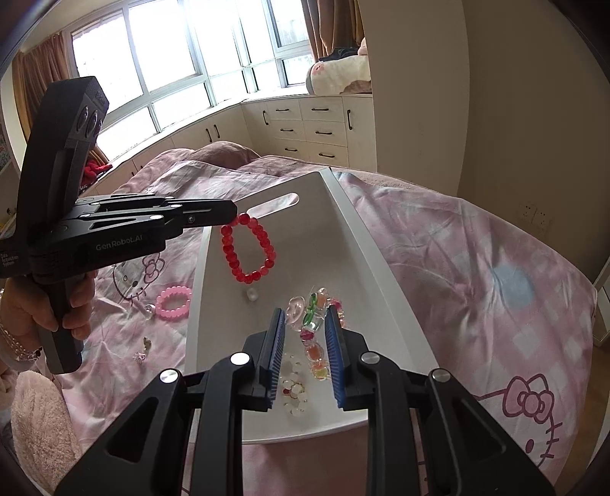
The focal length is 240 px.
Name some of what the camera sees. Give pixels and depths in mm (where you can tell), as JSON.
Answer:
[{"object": "white tray", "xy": [355, 237], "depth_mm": 203}, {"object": "multicoloured charm bracelet", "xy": [313, 328]}, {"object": "bed", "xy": [477, 267], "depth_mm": 255}]

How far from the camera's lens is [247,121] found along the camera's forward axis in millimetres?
1819

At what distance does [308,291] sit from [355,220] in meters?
0.124

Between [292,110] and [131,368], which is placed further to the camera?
[292,110]

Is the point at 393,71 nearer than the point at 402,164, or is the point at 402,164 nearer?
the point at 393,71

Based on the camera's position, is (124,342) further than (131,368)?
Yes

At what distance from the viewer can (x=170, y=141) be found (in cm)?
145.4

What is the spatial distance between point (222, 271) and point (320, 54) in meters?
1.943

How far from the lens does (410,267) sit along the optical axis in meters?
0.280

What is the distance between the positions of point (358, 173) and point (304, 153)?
1.355 meters

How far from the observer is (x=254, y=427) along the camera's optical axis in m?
0.190

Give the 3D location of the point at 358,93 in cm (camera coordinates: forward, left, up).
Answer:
(105.1, -30.0, 88.8)

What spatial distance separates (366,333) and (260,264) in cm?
19.3

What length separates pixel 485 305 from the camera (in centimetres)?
22.0

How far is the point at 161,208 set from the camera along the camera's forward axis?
0.405 feet

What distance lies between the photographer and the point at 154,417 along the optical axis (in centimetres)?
4.4

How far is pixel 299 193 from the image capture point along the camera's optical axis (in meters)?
0.319

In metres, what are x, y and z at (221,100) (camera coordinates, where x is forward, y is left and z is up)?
(2.115, 0.942, 1.734)
